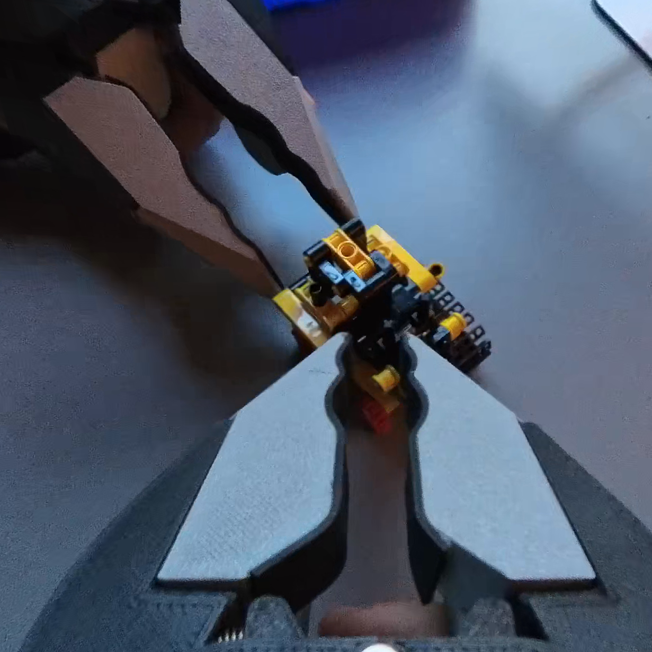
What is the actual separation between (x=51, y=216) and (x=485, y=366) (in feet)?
0.80

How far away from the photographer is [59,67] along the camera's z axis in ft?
0.54

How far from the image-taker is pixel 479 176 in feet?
0.84

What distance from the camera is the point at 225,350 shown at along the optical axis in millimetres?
211

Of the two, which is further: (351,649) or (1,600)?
(1,600)

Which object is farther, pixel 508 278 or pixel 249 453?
pixel 508 278

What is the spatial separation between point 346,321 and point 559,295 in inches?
4.80

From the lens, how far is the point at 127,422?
7.77 inches

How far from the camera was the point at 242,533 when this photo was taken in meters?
0.07

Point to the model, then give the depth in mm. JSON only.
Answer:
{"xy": [354, 278], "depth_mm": 158}

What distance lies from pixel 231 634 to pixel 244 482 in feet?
0.09

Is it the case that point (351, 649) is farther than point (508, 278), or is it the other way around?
point (508, 278)

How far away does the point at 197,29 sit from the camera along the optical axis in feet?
0.57

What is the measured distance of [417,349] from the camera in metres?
0.12

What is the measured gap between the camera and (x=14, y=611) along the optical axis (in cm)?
16.3

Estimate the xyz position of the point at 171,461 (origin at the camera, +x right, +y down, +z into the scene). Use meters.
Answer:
(-0.065, 0.060, 0.187)

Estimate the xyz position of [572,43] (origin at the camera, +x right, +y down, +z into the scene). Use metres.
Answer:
(0.177, -0.196, 0.311)
